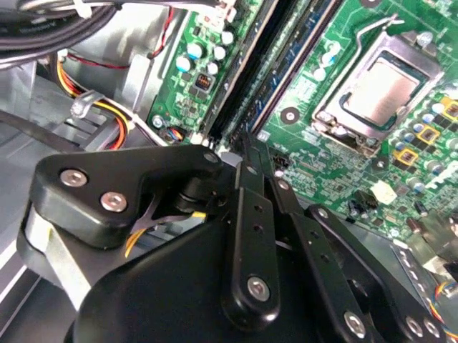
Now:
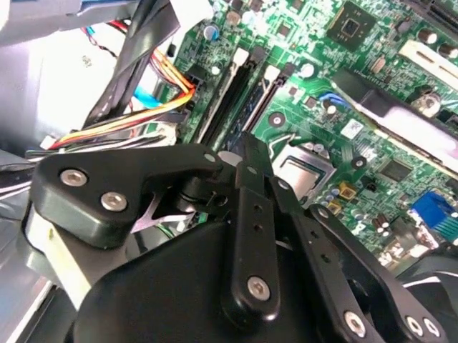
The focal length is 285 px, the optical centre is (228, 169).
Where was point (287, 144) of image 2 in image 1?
[382, 33]
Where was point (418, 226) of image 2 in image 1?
out of view
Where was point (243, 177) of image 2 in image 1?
on the gripper
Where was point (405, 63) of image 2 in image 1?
out of view
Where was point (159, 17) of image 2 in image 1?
out of view
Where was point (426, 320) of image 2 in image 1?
on the gripper
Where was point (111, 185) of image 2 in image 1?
on the gripper
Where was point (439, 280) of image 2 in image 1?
out of view
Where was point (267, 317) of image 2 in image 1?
on the gripper
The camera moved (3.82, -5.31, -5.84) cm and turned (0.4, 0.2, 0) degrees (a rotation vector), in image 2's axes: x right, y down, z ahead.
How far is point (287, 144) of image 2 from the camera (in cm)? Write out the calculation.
In image 1: (382, 33)
Lens distortion: small
With the camera's turn undone = (382, 33) rotated by (-0.4, -0.2, 0) degrees = (380, 36)
Disparity in y = 36 - 144 = -108 px
Pixels from centre = 36 - 169 = -133 px
Depth = (focal length * move down - pixels from centre * move ahead) / disparity = (285 * (-5.31) - (-133) * (-5.84)) / (-108) = (-1513.35 - 776.72) / (-108) = -2290.07 / (-108) = 21.2 cm
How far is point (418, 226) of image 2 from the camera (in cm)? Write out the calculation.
In image 1: out of view, so can't triangulate
Depth: about 24.5 cm
